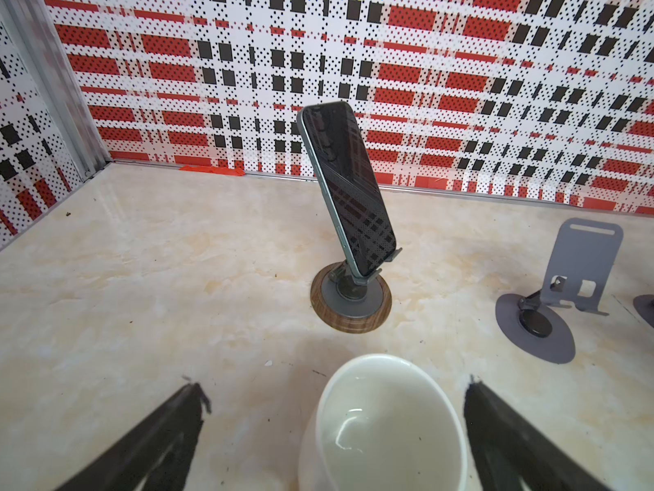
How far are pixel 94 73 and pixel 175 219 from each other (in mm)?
274

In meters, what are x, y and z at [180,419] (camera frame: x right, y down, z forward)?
(-0.045, 0.050, 0.085)

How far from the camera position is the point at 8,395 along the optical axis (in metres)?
0.220

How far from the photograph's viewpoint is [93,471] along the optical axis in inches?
2.42

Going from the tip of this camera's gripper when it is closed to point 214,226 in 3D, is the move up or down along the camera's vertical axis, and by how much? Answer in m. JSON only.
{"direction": "up", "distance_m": 0.075}

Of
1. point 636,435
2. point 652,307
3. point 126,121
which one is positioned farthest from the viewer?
point 126,121

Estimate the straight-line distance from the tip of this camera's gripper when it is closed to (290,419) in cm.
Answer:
15.7

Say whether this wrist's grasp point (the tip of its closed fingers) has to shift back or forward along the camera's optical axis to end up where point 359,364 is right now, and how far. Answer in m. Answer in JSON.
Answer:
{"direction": "forward", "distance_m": 0.073}

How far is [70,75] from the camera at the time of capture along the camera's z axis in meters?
0.433

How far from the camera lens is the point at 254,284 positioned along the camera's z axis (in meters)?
0.321

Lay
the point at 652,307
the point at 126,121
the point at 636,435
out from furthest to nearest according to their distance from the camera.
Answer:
1. the point at 126,121
2. the point at 652,307
3. the point at 636,435

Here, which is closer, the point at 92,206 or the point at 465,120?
the point at 92,206

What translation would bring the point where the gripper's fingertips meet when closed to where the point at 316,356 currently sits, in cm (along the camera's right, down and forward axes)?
(-1.2, 5.0, 17.1)

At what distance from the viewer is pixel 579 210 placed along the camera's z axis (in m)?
0.519

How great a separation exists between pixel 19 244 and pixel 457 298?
529mm

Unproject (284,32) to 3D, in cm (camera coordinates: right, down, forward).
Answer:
(-6.4, -29.8, 40.9)

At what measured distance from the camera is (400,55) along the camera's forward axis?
42.9 centimetres

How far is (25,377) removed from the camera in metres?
0.230

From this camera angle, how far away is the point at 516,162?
21.41 inches

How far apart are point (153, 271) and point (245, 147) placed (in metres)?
0.292

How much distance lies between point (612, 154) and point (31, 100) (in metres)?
0.993

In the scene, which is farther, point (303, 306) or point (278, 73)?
point (278, 73)

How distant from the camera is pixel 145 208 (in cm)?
40.1

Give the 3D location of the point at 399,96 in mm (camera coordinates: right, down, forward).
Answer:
(124, -240, 469)

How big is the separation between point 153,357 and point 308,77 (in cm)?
42.4

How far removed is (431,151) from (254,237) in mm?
379

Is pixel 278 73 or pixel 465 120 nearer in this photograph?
pixel 278 73
